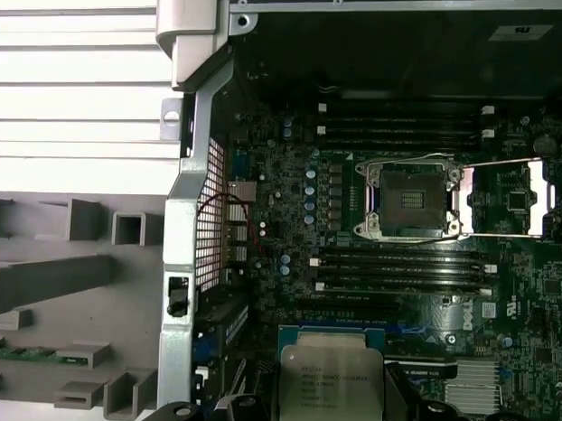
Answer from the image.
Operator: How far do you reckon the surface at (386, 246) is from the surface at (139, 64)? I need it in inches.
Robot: ~11.9 in
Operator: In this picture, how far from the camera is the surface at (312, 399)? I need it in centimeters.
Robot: ~13.7 cm
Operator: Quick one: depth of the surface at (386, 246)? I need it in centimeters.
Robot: ~31.6 cm
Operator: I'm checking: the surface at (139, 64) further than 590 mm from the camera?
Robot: no
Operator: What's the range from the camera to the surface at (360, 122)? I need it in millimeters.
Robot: ~324 mm
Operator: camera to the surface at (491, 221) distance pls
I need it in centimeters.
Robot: ~31.2 cm
